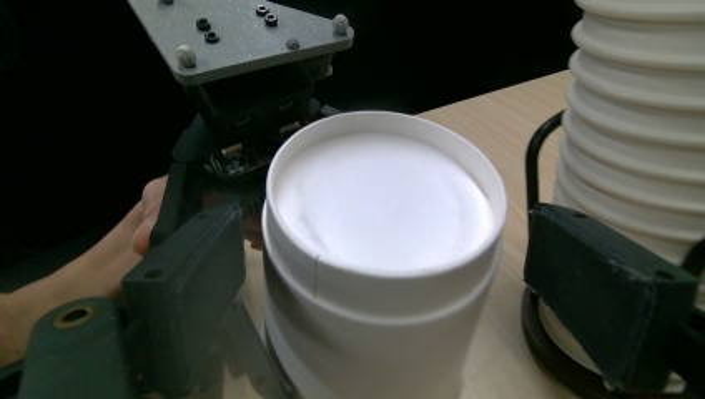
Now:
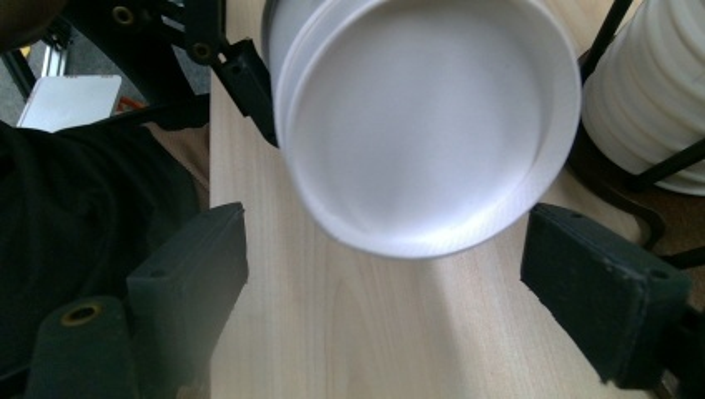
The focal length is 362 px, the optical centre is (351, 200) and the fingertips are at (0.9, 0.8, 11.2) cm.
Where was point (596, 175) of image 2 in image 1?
[571, 378]
